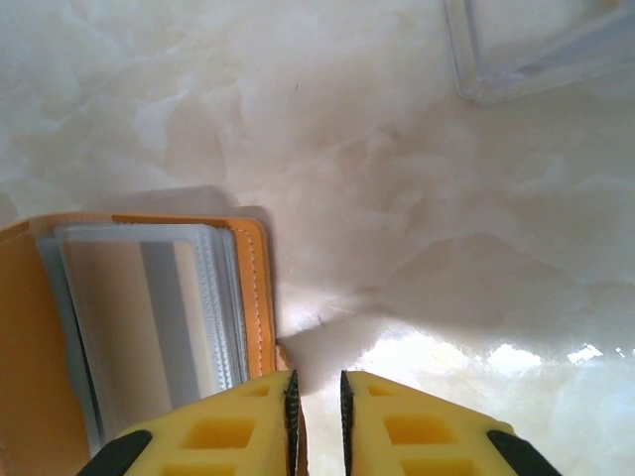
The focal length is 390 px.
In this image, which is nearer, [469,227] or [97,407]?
[469,227]

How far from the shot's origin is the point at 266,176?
11.3 centimetres

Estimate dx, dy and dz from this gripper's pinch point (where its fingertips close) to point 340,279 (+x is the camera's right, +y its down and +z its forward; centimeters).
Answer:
(0.6, -2.5, 2.1)

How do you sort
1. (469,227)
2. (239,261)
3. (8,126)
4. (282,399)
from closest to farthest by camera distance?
(282,399), (469,227), (239,261), (8,126)

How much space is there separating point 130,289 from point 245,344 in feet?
0.136

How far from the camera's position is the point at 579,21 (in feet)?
0.265

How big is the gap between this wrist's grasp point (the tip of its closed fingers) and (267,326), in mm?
35

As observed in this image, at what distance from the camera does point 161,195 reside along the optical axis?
12.7cm

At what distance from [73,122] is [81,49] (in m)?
0.024

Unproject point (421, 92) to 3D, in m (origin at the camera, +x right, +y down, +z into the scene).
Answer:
(0.025, -0.036, 0.094)

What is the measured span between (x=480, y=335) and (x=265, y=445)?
6.9 centimetres

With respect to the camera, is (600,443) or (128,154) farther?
(128,154)

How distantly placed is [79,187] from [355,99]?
103 millimetres

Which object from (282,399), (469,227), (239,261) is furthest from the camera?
(239,261)

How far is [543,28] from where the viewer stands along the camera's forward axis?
0.083 m

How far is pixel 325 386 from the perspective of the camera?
0.125 metres

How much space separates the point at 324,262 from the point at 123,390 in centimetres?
9.0

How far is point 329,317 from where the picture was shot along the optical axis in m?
0.118

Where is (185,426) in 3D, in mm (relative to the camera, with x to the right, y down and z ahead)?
(-22, 31, 65)

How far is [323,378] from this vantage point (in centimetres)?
12.5

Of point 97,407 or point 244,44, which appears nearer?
point 244,44

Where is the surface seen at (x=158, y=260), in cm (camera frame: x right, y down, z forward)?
(-5.0, 0.6, 12.1)

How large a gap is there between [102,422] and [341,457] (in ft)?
0.291

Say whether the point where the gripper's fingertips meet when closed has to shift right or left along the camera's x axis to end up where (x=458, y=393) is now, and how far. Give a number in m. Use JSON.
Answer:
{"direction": "right", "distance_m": 0.040}

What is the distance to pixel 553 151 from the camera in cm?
8.8

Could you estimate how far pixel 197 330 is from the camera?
0.125m

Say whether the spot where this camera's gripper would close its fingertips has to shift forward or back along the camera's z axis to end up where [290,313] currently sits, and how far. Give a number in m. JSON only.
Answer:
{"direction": "forward", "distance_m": 0.029}
